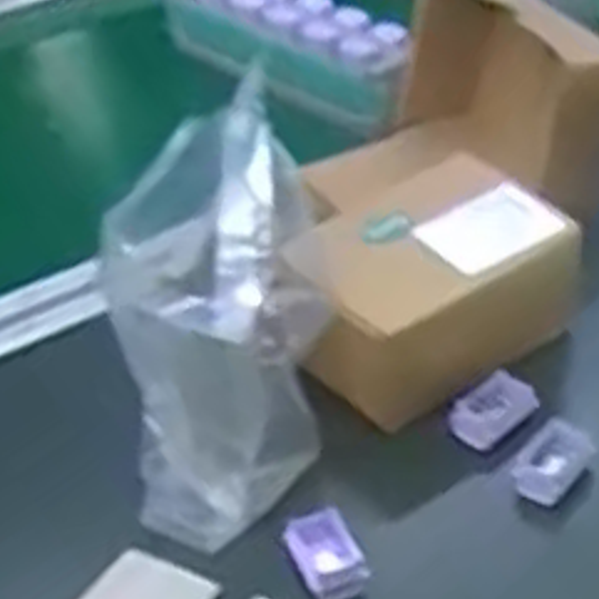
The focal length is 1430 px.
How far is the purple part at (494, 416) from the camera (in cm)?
63.5
